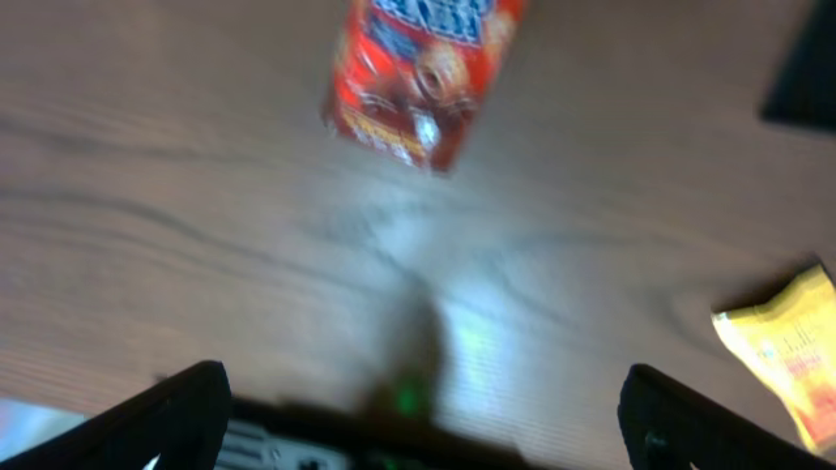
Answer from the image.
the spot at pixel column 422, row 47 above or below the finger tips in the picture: Above.
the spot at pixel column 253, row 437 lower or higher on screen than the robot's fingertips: Lower.
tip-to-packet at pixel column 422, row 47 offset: Right: 0.001 m / up: 0.064 m / forward: 0.139 m.
